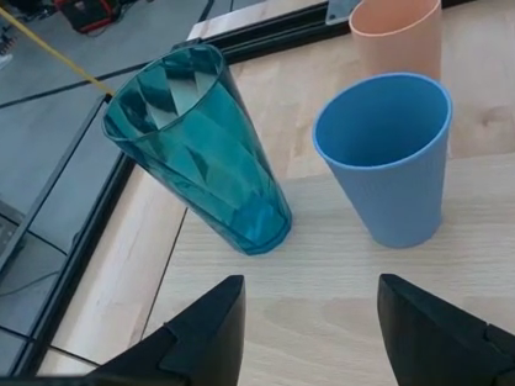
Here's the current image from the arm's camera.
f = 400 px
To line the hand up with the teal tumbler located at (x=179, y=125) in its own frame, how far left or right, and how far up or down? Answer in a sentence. The gripper should go 6.6 centimetres left and 3.2 centimetres up.
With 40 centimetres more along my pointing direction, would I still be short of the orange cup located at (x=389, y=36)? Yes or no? no
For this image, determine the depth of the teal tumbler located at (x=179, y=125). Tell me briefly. 22.6 centimetres, roughly.
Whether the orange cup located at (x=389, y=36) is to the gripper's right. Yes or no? yes
